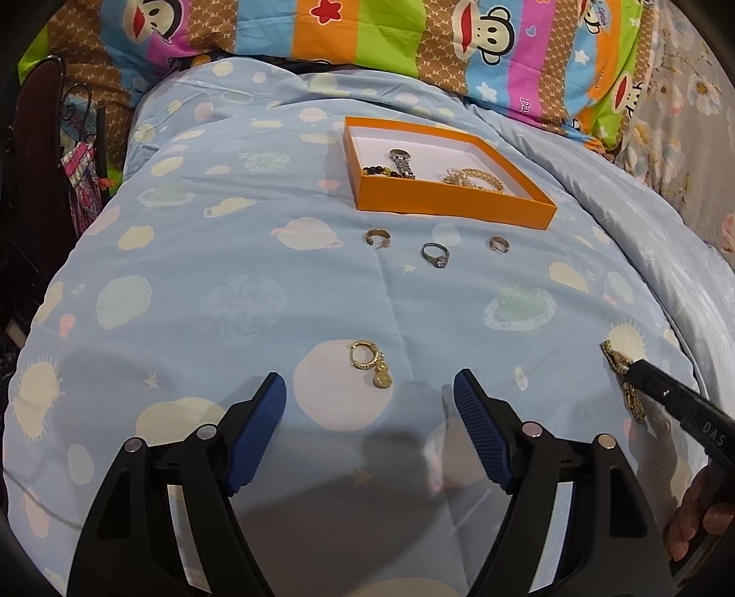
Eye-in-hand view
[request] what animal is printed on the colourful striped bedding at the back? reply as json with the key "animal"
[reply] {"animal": "monkey"}
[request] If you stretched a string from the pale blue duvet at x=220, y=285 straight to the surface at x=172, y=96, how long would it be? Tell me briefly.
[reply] Around 22.6 in.
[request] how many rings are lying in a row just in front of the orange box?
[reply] there are three rings in front of the orange box.
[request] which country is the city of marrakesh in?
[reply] marrakesh is in morocco.
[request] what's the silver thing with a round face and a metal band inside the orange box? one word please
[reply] watch
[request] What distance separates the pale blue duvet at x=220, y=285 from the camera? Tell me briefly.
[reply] It's about 6.1 in away.
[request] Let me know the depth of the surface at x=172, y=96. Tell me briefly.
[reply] Looks like 14.7 in.
